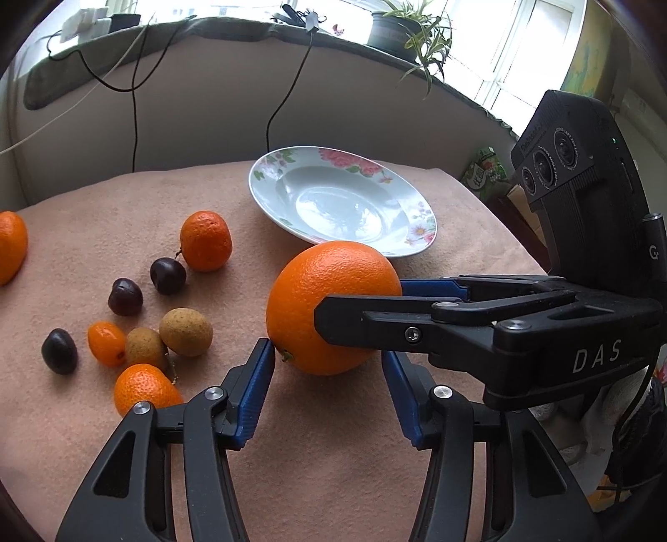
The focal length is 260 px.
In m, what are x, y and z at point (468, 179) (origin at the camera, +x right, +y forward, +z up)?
(0.484, 0.748, 0.339)

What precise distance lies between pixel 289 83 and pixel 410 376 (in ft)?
1.46

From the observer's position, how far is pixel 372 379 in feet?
0.47

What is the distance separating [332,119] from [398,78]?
0.18 m

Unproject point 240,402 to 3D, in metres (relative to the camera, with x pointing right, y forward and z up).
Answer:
(-0.029, 0.073, -0.040)

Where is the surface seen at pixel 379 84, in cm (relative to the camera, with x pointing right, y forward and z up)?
(10.2, 39.8, 38.4)

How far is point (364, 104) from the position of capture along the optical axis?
0.42 metres

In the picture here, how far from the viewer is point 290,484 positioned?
0.306 ft

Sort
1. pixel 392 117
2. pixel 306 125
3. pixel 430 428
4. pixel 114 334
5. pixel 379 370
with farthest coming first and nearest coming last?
pixel 392 117, pixel 306 125, pixel 379 370, pixel 114 334, pixel 430 428

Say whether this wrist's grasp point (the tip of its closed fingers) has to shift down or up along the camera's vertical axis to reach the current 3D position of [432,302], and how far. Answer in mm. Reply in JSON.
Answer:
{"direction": "up", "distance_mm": 26}

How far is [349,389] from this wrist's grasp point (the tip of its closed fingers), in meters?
0.03

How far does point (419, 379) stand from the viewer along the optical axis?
0.08 m

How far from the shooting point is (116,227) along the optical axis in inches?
6.32

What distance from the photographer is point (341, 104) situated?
1.326ft

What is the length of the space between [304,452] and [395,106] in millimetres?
597

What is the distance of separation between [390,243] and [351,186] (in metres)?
0.10

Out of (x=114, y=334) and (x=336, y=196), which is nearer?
(x=114, y=334)

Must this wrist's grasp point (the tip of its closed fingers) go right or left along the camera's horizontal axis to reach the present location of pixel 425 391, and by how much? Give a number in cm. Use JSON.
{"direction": "right", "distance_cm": 3.3}

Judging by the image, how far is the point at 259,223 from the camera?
209 millimetres

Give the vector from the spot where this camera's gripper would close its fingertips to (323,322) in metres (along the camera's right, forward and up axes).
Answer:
(-0.002, -0.035, 0.018)

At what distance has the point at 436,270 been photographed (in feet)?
0.76

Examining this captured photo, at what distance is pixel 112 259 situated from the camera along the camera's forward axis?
0.469ft

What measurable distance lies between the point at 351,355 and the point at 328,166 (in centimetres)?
22.9

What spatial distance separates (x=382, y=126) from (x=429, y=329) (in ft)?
1.79

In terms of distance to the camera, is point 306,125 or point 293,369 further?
point 306,125

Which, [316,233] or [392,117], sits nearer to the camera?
[316,233]

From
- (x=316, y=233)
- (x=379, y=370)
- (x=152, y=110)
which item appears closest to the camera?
(x=379, y=370)
